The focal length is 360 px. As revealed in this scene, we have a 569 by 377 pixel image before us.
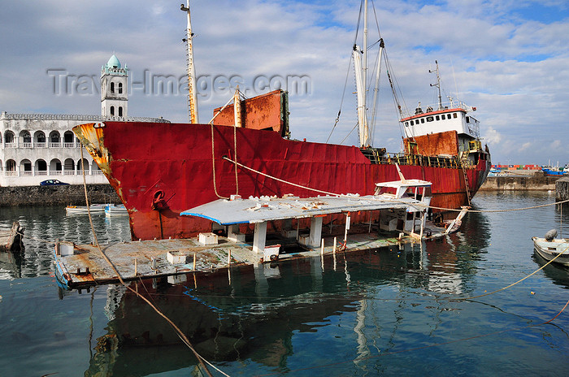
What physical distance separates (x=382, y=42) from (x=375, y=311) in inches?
1035

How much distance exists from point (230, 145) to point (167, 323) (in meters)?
9.13

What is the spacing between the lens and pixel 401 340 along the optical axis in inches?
352

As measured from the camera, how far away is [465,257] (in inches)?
677

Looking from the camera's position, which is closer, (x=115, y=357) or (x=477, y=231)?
(x=115, y=357)

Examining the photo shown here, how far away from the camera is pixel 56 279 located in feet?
43.5

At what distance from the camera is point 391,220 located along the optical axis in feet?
66.7

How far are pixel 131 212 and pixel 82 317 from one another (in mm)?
5646

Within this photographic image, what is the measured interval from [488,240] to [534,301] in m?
11.4

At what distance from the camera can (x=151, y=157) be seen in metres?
14.9

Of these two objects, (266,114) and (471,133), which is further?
(471,133)

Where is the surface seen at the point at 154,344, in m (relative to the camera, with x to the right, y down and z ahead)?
(-3.02, 3.63, 8.26)

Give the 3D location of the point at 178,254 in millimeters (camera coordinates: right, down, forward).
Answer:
(-3729, 2329, 12523)

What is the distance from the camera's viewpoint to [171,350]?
804 centimetres

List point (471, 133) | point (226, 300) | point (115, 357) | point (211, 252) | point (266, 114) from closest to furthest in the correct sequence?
point (115, 357) < point (226, 300) < point (211, 252) < point (266, 114) < point (471, 133)

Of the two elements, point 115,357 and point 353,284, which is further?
point 353,284

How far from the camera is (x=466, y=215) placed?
34.1 metres

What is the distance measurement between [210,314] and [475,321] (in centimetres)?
746

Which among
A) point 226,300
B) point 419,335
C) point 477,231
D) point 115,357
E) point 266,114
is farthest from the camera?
point 477,231

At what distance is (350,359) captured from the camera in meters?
8.09

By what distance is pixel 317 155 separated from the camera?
20.1m

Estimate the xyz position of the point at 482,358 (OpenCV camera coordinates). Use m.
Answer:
(4.57, 3.93, 8.22)

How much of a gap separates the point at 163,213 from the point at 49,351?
7.78 meters
